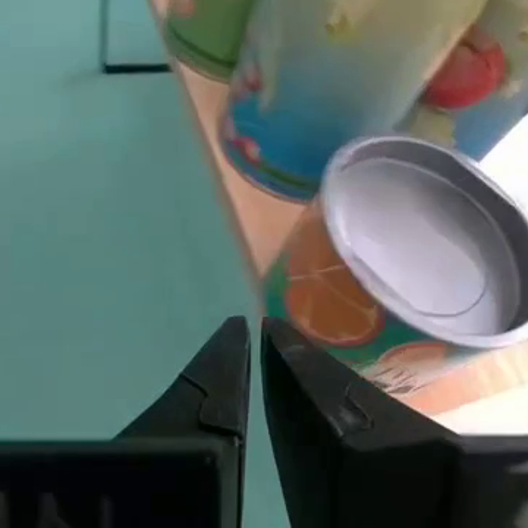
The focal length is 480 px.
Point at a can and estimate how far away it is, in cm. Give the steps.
Location: (434, 257)
Opposite edges: (315, 200), (522, 339)
Apparent size = √((522 - 315)² + (339 - 200)²) = 249 px
True size ≈ 6.2 cm
Depth = focal length · true size / apparent size = 480 · 6.2 / 249 = 12.0 cm
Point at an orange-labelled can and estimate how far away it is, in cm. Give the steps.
Location: (412, 279)
Opposite edges: (315, 199), (521, 339)
Apparent size = √((521 - 315)² + (339 - 199)²) = 249 px
True size ≈ 6.2 cm
Depth = focal length · true size / apparent size = 480 · 6.2 / 249 = 12.0 cm
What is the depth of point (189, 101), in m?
0.21
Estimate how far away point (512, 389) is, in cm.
16.9
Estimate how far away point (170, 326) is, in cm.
30.8
